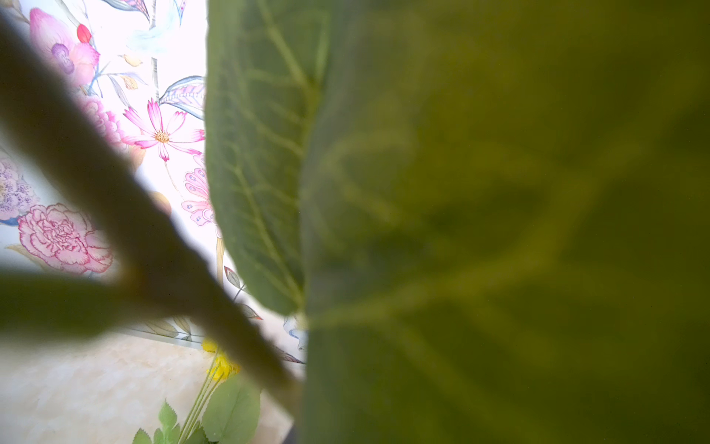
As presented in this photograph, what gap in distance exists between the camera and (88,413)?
35.1 cm

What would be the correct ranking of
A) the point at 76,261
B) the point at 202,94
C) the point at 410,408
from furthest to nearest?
the point at 76,261 → the point at 202,94 → the point at 410,408

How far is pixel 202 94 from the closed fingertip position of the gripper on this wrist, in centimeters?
36.4

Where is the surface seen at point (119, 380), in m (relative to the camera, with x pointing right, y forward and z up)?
(-0.360, 0.394, -0.249)

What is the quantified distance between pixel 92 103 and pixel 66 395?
39.4 centimetres

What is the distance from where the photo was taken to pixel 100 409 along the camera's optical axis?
14.09 inches

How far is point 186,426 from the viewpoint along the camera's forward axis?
0.31 m

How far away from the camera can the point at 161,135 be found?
352 mm

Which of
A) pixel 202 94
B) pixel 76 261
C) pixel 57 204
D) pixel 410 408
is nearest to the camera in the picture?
pixel 410 408

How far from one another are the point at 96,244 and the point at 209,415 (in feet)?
1.08

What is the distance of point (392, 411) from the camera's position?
4.0cm

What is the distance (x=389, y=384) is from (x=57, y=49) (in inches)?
20.43

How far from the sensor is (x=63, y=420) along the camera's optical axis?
1.115ft

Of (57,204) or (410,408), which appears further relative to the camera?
(57,204)

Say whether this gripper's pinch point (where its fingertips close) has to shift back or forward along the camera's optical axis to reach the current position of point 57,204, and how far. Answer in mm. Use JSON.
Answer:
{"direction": "forward", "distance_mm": 298}

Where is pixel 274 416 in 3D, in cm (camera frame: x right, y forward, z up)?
(-11.6, 39.9, -30.5)

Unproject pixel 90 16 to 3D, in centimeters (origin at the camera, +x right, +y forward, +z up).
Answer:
(-31.6, 30.3, 22.5)

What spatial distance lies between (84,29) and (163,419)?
17.98 inches

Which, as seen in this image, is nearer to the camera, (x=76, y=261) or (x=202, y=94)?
(x=202, y=94)

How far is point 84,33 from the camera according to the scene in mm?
310

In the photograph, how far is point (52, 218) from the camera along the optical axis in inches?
15.86

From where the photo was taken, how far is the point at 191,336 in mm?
490

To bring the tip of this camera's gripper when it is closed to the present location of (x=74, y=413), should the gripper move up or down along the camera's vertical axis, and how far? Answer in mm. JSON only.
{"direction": "down", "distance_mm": 213}

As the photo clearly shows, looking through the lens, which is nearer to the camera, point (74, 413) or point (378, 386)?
point (378, 386)

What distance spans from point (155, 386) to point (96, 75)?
0.44 m

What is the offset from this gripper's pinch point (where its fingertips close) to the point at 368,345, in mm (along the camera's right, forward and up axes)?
(3, -51, 28)

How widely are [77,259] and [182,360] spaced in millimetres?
244
